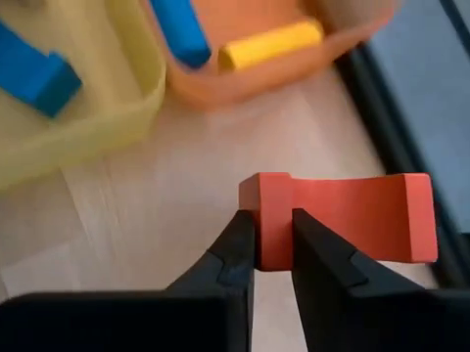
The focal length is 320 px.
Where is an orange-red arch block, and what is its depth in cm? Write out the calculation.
Pixel: (353, 220)
Edge pixels: (253, 222), (434, 212)
Apparent size = sqrt((434 - 253)^2 + (222 - 212)^2) = 181 px
Real size: about 5.9 cm
Depth = focal length * real size / apparent size = 320 * 5.9 / 181 = 10.4 cm
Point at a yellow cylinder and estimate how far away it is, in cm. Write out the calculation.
Pixel: (272, 44)
Edge pixels: (219, 60), (322, 30)
Apparent size = sqrt((322 - 219)^2 + (60 - 30)^2) = 107 px
Real size: about 6.6 cm
Depth = focal length * real size / apparent size = 320 * 6.6 / 107 = 19.7 cm
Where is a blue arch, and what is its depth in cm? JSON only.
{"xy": [3, 59], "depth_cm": 16.3}
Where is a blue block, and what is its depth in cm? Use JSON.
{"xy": [180, 28], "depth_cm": 18.0}
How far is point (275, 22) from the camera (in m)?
0.22
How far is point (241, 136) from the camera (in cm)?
20.8
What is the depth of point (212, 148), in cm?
20.3
